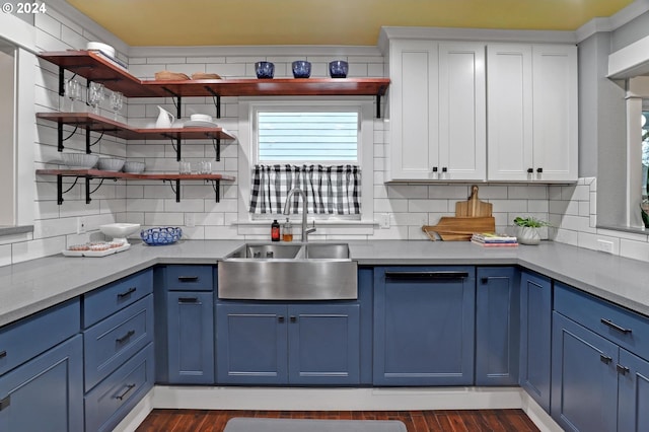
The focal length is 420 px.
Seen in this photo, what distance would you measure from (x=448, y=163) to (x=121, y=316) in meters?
2.21

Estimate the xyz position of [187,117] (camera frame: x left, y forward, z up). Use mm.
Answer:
(1070, 3238, 770)

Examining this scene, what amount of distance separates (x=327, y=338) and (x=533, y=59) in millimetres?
2346

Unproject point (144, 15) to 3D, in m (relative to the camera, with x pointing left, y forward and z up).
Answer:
(1.15, 2.65, 1.28)

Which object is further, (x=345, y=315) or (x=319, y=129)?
(x=319, y=129)

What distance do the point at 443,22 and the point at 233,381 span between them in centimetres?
264

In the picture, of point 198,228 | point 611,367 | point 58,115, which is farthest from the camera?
point 198,228

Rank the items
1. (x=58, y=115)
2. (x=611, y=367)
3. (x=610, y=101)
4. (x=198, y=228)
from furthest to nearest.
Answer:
(x=198, y=228), (x=610, y=101), (x=58, y=115), (x=611, y=367)

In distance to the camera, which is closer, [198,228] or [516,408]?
[516,408]

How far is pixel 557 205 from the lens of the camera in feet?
10.3

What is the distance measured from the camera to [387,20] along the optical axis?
2.73 m

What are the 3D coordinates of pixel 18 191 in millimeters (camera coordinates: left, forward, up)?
(1621, 2205, 132)

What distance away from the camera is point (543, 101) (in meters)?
2.88

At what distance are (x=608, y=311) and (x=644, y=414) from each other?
37 centimetres

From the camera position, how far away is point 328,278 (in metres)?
2.40

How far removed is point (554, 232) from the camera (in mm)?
3172

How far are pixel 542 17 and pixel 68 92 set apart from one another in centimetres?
291

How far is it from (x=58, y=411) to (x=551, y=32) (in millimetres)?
3513

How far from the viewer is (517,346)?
2439 mm

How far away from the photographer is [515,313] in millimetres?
2436

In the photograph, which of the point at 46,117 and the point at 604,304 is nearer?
the point at 604,304

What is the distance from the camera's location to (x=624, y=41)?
2605 mm

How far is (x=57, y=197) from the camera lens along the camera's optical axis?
8.13ft
